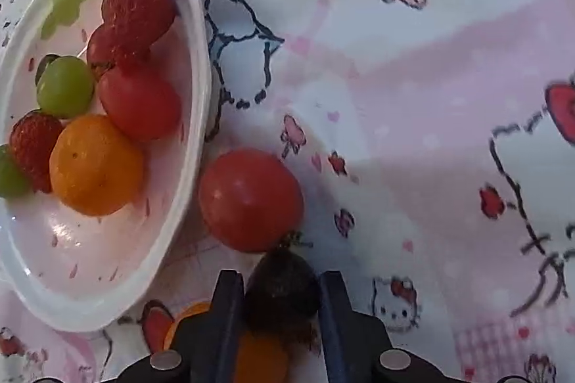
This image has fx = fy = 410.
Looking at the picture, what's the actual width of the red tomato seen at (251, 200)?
About 1.2 inches.

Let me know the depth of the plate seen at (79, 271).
About 7.5 inches.

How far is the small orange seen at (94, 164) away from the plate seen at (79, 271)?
About 2.9 inches.

